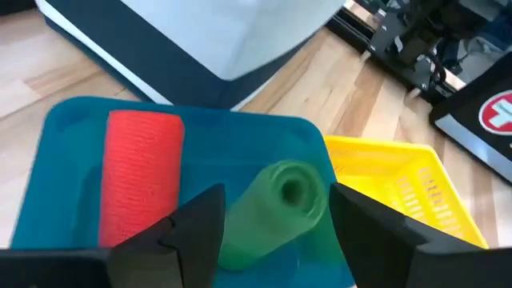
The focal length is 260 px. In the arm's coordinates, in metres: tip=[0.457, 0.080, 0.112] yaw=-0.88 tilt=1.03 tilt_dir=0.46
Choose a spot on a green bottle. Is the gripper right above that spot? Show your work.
Green bottle: at (279, 203)
Spot straight below the gripper: (265, 208)
Error right in the picture ~ 0.005 m
Error up in the picture ~ 0.001 m
Picture right, in the arm's axes = (cos(yaw), sin(yaw)) = (cos(-0.88), sin(-0.88)) = (0.637, -0.771)
Picture up, in the arm's axes = (-sin(yaw), cos(yaw)) = (0.771, 0.637)
Move = error right * picture right + error up * picture up = 0.005 * (0.637, -0.771) + 0.001 * (0.771, 0.637) = (0.004, -0.003) m
Goal = tip + move = (0.457, 0.080) + (0.004, -0.003) = (0.461, 0.077) m
Length of the move = sqrt(0.004**2 + (-0.003)**2) = 0.005 m
Lined up (within 0.02 m)? 0.005 < 0.02, so yes
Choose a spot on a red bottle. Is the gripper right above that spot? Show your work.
Red bottle: at (141, 176)
Spot straight below the gripper: (265, 208)
Error right in the picture ~ -0.061 m
Error up in the picture ~ 0.023 m
Picture right, in the arm's axes = (cos(yaw), sin(yaw)) = (cos(-0.88), sin(-0.88)) = (0.637, -0.771)
Picture up, in the arm's axes = (-sin(yaw), cos(yaw)) = (0.771, 0.637)
Move = error right * picture right + error up * picture up = -0.061 * (0.637, -0.771) + 0.023 * (0.771, 0.637) = (-0.021, 0.062) m
Goal = tip + move = (0.457, 0.080) + (-0.021, 0.062) = (0.436, 0.142) m
Length of the move = sqrt((-0.021)**2 + 0.062**2) = 0.065 m
Lined up (within 0.02 m)? 0.065 >= 0.02, so no
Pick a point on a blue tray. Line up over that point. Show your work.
Blue tray: at (72, 137)
Spot straight below the gripper: (265, 208)
Error right in the picture ~ -0.110 m
Error up in the picture ~ 0.052 m
Picture right, in the arm's axes = (cos(yaw), sin(yaw)) = (cos(-0.88), sin(-0.88)) = (0.637, -0.771)
Picture up, in the arm's axes = (-sin(yaw), cos(yaw)) = (0.771, 0.637)
Move = error right * picture right + error up * picture up = -0.110 * (0.637, -0.771) + 0.052 * (0.771, 0.637) = (-0.030, 0.118) m
Goal = tip + move = (0.457, 0.080) + (-0.030, 0.118) = (0.427, 0.198) m
Length of the move = sqrt((-0.030)**2 + 0.118**2) = 0.122 m
Already lined up (within 0.02 m)? 0.122 >= 0.02, so no
